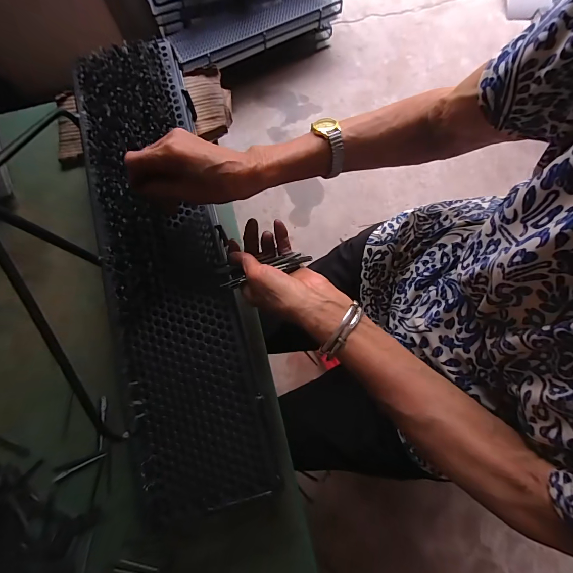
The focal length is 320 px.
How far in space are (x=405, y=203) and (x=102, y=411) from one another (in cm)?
108.9

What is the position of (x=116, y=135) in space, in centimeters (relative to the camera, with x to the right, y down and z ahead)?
(-21.4, -19.1, 40.8)

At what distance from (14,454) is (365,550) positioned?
89.5cm

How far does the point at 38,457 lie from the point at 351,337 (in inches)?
16.39

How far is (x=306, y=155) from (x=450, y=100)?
0.478 feet

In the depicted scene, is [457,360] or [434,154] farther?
[434,154]

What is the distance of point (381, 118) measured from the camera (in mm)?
357

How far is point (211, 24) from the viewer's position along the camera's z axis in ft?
4.125

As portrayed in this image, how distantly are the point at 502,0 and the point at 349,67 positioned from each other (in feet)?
2.377

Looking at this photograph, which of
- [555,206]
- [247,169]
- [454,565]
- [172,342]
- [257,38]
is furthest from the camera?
[257,38]

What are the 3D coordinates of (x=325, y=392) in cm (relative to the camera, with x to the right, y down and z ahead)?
(6.8, 18.6, 56.5)

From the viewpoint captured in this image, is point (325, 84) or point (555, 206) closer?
point (555, 206)

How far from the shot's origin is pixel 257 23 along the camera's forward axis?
43.06 inches

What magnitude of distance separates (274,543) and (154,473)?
169 millimetres

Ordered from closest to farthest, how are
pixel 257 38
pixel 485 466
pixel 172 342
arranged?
pixel 485 466
pixel 172 342
pixel 257 38

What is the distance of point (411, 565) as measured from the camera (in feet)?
2.851

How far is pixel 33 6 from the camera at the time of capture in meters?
1.080

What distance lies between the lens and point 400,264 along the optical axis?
0.444 metres

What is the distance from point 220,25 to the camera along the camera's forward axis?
1273 mm

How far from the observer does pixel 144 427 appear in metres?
0.348

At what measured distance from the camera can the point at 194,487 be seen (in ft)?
1.072

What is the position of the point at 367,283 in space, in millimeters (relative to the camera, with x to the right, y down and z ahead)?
(118, -4, 476)

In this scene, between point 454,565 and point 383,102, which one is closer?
point 454,565
